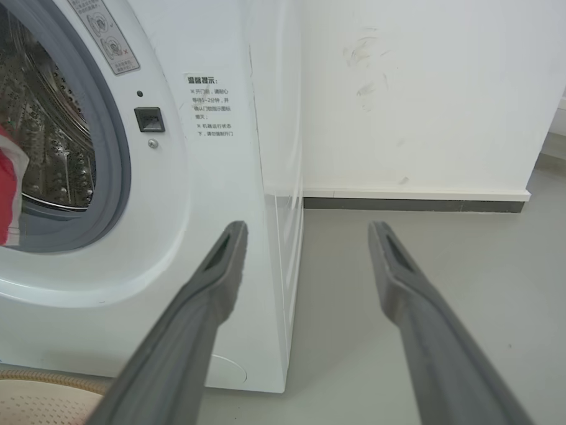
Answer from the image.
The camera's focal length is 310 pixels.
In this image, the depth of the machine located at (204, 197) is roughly 299 millimeters.
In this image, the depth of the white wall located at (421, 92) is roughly 770 millimeters.
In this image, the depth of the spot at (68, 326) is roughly 467 millimeters.
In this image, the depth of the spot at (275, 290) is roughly 377 millimeters.
